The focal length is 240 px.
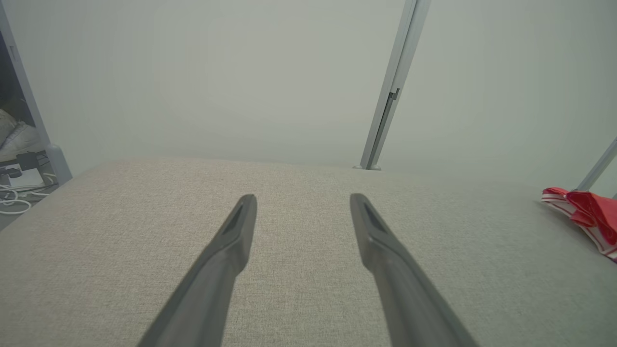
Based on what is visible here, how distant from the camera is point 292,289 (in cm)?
23.2

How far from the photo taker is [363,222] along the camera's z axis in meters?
0.088

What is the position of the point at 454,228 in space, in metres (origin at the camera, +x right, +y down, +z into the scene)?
(0.220, 0.069, 0.352)

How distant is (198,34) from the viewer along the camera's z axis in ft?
1.917

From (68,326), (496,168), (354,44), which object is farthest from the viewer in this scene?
(496,168)

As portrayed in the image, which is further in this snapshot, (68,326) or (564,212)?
(564,212)

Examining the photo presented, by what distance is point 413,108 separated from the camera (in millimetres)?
757

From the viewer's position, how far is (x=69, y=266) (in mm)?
222

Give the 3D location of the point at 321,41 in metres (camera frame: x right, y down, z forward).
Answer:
(0.033, -0.380, 0.626)

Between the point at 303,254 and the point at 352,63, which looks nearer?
the point at 303,254

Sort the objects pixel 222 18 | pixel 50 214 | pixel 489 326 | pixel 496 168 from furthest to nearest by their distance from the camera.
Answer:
1. pixel 496 168
2. pixel 222 18
3. pixel 50 214
4. pixel 489 326

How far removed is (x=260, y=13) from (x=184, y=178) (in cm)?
46.6

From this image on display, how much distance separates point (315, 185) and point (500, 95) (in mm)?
767

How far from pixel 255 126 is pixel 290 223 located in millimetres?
489

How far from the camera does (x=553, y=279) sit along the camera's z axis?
29.3 cm

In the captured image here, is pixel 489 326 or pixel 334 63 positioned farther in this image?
pixel 334 63

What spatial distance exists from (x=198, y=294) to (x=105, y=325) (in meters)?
0.206

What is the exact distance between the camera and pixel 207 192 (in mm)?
355

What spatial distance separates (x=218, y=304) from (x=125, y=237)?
27.4 centimetres

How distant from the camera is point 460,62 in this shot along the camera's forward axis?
2.278ft

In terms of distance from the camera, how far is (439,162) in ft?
2.857

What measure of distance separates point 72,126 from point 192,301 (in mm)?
914

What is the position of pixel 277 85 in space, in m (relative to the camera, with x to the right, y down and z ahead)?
(-0.091, -0.280, 0.668)
